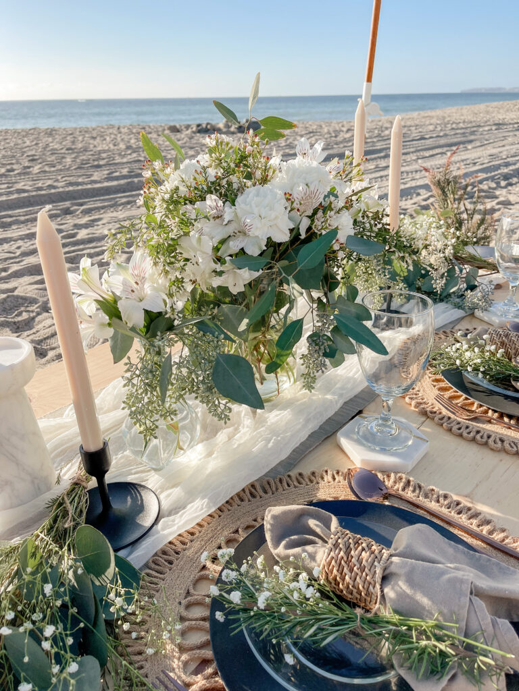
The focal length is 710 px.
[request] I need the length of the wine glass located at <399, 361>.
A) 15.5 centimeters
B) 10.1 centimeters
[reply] A
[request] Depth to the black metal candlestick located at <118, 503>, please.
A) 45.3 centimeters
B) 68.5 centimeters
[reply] B
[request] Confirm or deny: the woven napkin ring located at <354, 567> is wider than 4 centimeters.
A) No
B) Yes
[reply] B
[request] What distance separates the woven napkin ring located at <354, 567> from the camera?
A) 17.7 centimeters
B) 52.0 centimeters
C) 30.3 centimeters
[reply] B
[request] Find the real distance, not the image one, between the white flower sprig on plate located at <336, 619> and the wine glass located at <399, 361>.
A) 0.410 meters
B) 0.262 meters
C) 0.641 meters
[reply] B
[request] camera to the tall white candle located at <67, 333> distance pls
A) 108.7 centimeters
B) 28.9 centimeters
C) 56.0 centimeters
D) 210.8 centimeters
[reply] C
